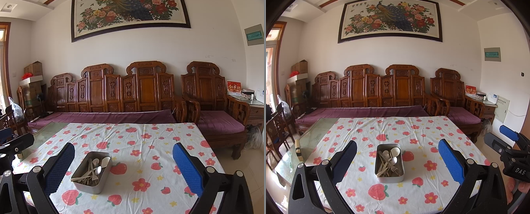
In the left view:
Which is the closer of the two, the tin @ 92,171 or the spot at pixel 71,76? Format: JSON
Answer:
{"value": "tin @ 92,171"}
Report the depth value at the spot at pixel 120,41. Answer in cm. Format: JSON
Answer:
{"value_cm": 149}
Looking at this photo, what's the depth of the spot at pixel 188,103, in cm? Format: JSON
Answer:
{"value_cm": 109}
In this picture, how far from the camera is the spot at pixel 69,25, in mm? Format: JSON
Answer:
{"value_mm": 1503}
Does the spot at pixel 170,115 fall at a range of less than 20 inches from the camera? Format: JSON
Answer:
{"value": false}
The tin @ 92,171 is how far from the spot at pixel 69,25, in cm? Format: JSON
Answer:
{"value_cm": 218}
